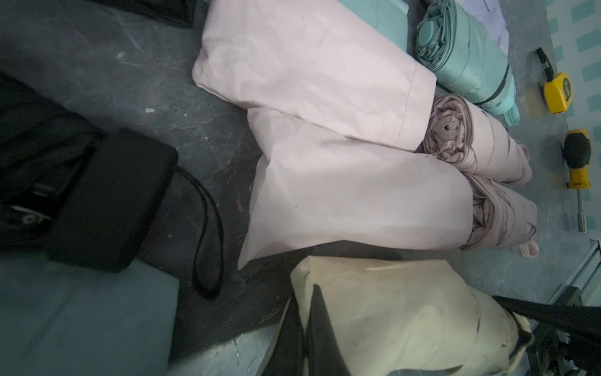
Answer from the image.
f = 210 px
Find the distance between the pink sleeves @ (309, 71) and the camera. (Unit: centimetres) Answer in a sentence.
Measured from the camera, the pink sleeves @ (309, 71) is 13.6 cm away.

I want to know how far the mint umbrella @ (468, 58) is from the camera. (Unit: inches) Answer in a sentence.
In this image, the depth of the mint umbrella @ (468, 58) is roughly 7.8 in.

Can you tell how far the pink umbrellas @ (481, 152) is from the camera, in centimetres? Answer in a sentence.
The distance from the camera to the pink umbrellas @ (481, 152) is 17.9 cm.

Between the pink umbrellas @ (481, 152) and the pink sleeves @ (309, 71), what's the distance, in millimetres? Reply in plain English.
Straight-line distance, the pink umbrellas @ (481, 152) to the pink sleeves @ (309, 71): 160 mm.

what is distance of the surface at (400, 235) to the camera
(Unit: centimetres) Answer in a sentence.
The camera sees the surface at (400, 235) at a depth of 12.9 cm.

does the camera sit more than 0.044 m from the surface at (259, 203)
yes

